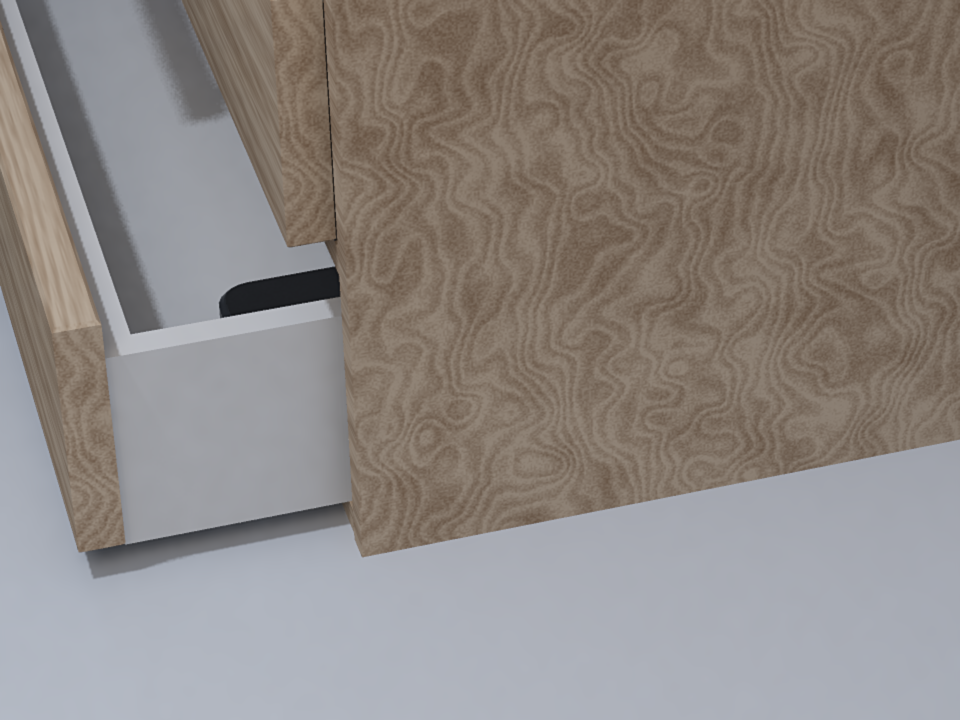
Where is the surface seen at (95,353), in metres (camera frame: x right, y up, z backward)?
(-0.092, 0.002, -0.776)

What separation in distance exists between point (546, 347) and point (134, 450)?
0.10 m

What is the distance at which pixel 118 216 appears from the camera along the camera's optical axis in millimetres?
930

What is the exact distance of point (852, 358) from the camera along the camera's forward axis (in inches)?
32.58

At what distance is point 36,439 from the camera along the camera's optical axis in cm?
86.3

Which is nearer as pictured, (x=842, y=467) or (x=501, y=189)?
(x=501, y=189)

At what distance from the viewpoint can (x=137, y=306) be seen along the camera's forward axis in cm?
89.3

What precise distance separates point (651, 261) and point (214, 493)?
0.410 feet

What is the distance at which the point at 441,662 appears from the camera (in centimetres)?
78.6

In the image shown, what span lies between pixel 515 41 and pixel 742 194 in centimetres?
7.8

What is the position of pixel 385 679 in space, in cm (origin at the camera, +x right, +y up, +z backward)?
(-2.3, -7.7, -78.2)

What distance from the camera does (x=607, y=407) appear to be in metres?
0.81

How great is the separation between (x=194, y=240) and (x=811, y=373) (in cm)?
19.4

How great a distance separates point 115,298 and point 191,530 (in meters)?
0.06

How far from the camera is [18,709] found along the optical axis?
0.78 m

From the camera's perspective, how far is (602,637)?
0.79 m

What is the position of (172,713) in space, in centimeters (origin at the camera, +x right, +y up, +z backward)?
(-7.4, -8.5, -77.4)

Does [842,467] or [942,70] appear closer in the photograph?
[942,70]

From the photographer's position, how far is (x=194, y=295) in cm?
89.7

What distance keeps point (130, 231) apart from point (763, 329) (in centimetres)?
20.6
